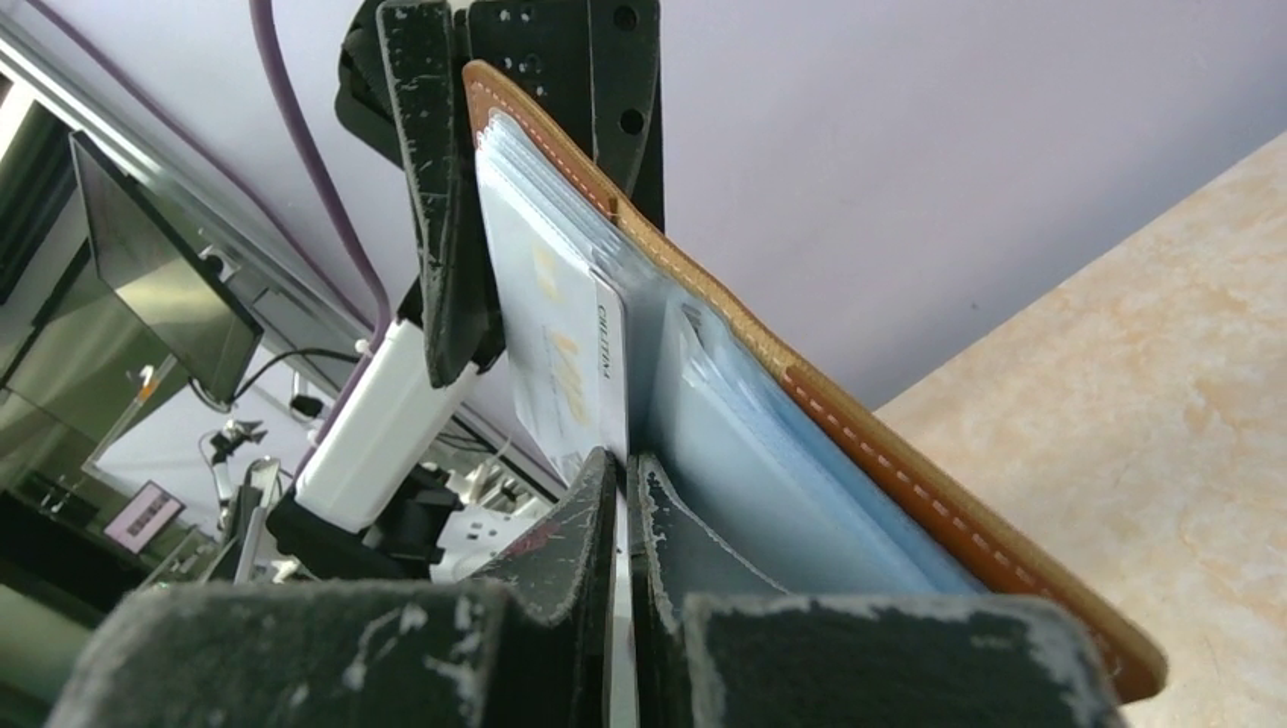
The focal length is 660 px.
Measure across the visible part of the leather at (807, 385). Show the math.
Physical span ~ 16.0 cm
Opposite edges: (466, 88), (1159, 691)
Span in the image = sqrt((1159 - 466)**2 + (691 - 88)**2) = 919 px
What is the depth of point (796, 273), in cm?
68.3
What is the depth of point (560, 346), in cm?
14.5
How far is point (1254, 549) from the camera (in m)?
0.36
